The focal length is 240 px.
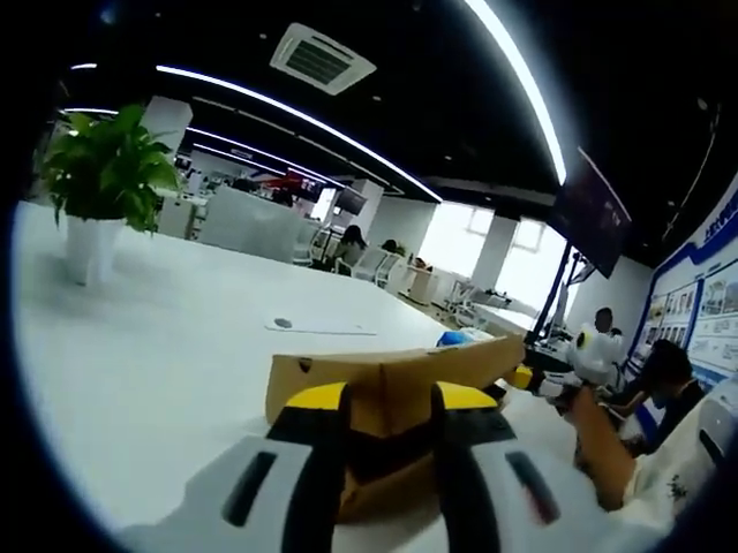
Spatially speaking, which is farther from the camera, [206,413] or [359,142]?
[359,142]

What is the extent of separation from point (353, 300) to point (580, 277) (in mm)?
1635

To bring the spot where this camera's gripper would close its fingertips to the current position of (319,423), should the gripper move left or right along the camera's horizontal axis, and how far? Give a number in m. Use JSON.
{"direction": "left", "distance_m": 0.023}

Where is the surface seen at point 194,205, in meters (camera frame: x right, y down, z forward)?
(-2.356, -0.919, 2.175)

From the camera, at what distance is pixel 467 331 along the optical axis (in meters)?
0.50

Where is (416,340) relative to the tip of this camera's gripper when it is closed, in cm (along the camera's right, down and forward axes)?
(9.2, 12.6, 57.3)

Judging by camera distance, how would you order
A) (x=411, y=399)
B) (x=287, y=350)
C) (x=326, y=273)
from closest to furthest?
(x=411, y=399)
(x=287, y=350)
(x=326, y=273)

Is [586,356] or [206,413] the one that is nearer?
[206,413]

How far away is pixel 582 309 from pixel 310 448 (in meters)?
4.78

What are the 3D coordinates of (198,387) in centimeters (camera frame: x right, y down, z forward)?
(-23.0, 13.1, 20.9)

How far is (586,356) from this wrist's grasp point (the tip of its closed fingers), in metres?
0.30

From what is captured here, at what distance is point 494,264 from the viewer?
4637mm

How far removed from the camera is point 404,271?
482.0 centimetres

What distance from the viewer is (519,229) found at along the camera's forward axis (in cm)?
444.4

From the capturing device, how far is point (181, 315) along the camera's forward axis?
31.8 cm

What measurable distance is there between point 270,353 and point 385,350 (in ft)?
0.91

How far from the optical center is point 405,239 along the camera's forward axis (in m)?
5.60

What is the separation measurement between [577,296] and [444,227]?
3.32 metres

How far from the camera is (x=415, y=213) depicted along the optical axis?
553.4 centimetres

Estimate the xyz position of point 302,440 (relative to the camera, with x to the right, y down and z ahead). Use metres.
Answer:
(-0.028, 0.054, 0.065)

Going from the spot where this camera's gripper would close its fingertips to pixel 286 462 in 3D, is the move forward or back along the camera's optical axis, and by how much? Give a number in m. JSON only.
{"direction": "back", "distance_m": 0.072}

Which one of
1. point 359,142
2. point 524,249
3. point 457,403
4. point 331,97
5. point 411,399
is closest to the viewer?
point 457,403

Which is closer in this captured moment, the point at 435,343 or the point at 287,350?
the point at 287,350

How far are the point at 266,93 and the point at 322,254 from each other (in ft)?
9.29

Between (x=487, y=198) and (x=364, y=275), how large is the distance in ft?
10.91

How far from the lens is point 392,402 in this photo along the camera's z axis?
0.11 metres

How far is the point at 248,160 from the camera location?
185.06 inches
